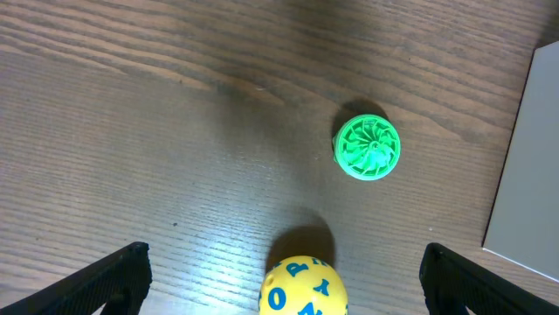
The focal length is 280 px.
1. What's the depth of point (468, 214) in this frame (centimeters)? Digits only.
25.4
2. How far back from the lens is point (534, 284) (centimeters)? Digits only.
25.8
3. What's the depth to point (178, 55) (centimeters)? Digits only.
23.8
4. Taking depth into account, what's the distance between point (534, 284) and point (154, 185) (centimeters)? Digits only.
35.2
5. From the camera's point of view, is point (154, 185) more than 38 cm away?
No.
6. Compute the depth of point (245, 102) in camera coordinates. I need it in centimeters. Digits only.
24.1
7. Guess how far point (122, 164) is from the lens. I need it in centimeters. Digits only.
23.6
